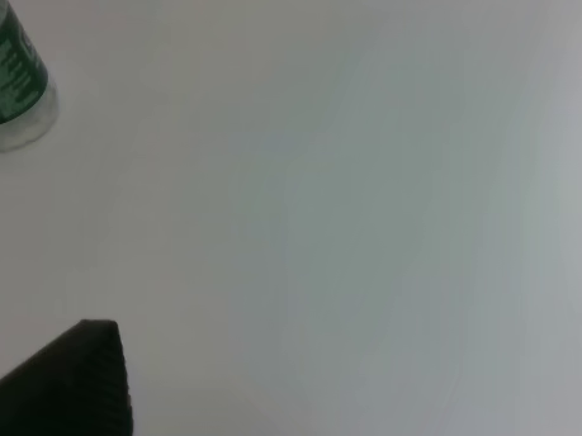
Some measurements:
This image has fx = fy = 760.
### Along the tool's pointing axis, how far past the tip is the bottle, in inches? Digits only.
11.0

### Should the end effector go left or right so it's aligned with the bottle?
left

